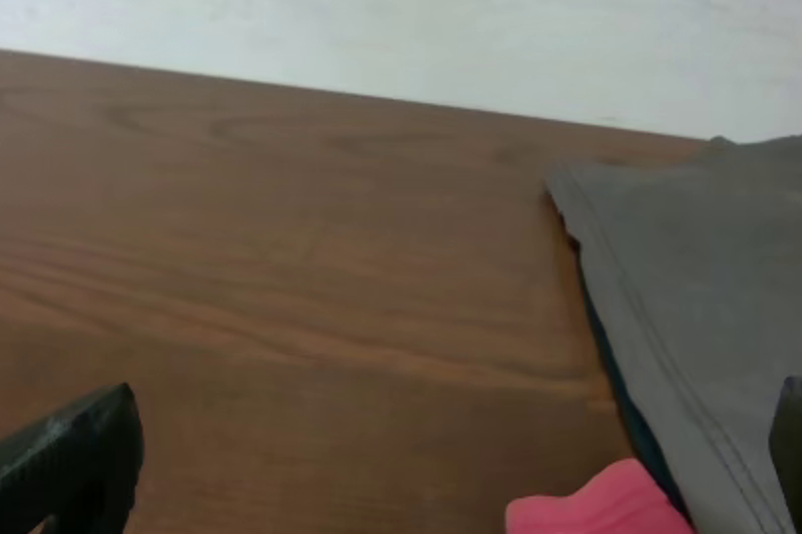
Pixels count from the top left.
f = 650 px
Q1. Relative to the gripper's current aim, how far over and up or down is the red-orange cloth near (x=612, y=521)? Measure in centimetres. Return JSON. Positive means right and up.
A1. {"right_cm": 6.0, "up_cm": -13.9}

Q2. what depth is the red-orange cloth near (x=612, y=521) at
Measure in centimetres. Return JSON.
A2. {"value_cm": 24.1}

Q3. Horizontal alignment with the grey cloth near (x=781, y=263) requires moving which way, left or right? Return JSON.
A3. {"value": "right"}

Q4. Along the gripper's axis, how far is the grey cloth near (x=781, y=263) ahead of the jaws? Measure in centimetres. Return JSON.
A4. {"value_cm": 25.9}

